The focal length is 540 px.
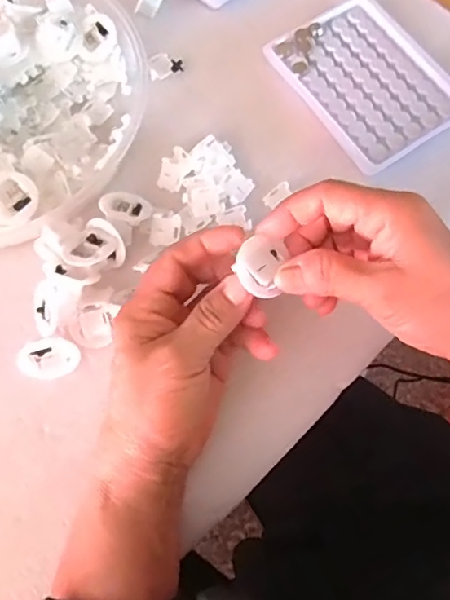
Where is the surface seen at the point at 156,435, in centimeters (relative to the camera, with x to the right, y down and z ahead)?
(-3.2, 6.5, 26.9)

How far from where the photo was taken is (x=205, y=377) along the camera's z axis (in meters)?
0.285

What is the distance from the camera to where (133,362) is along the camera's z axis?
0.914 ft

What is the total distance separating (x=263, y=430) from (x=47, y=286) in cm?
15.7

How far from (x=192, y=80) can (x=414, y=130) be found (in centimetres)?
16.7

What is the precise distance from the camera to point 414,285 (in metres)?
0.243

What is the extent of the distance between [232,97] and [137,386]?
0.755ft

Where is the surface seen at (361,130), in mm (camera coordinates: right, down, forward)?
(95, -119, 367)

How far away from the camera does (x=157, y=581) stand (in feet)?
0.909

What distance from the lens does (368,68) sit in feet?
1.254

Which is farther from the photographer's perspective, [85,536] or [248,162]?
[248,162]

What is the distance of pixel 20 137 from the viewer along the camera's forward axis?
37.9cm

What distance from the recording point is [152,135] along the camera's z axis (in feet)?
1.282

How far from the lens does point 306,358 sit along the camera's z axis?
12.99 inches

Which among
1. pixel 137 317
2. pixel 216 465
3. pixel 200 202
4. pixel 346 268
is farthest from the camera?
pixel 200 202

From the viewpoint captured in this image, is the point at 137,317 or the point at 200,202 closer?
the point at 137,317

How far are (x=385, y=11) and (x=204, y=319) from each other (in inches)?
11.33

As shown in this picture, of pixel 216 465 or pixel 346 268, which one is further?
pixel 216 465

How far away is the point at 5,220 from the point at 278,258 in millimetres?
173

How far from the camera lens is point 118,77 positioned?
391 millimetres

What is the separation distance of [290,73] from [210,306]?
0.665 ft

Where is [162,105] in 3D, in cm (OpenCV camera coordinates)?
(-4.5, -14.3, 39.7)

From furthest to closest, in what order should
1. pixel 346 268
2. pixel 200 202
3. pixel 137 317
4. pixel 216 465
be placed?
pixel 200 202 → pixel 216 465 → pixel 137 317 → pixel 346 268
